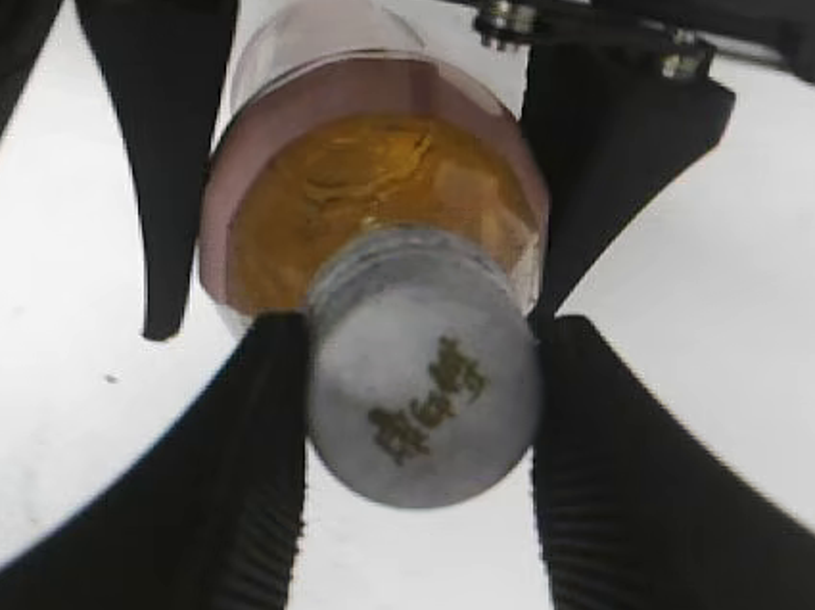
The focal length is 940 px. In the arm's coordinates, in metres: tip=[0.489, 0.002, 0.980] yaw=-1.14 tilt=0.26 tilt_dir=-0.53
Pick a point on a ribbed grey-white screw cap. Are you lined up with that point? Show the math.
Ribbed grey-white screw cap: at (424, 384)
Where the gripper would land: (425, 391)
Gap right in the picture ≈ -0.002 m
Gap up in the picture ≈ 0.007 m
Picture right, in the arm's axes = (cos(yaw), sin(yaw)) = (cos(-1.14), sin(-1.14)) = (0.418, -0.909)
Picture up, in the arm's axes = (-sin(yaw), cos(yaw)) = (0.909, 0.418)
Move = gap right × picture right + gap up × picture up = -0.002 × (0.418, -0.909) + 0.007 × (0.909, 0.418) = (0.006, 0.005) m
Goal = tip + move = (0.489, 0.002) + (0.006, 0.005) = (0.495, 0.007) m
Distance to move = √(0.006² + 0.005²) = 0.008 m
Lined up (within 0.02 m)? 0.008 < 0.02, so yes
